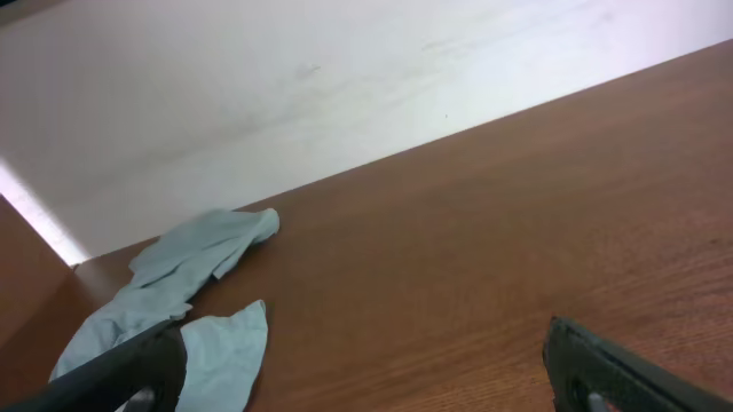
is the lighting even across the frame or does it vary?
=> It varies, with bright patches at the upper right and far left and dimmer areas elsewhere.
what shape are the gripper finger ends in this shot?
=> They look wedge-like, narrowing toward the tips.
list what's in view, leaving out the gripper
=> A crumpled pale blue-grey cloth, a brown wood-grain surface and a white wall behind it.
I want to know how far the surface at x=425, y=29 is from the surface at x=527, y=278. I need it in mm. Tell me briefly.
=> Best guess: 392 mm.
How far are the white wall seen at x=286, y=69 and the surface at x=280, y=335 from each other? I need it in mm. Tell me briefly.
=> It's about 384 mm.
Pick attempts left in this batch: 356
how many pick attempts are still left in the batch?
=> There are 356 pick attempts left.
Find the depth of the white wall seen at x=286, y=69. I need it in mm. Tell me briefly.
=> That's 550 mm.
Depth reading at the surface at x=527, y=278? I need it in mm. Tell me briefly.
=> 315 mm or so.
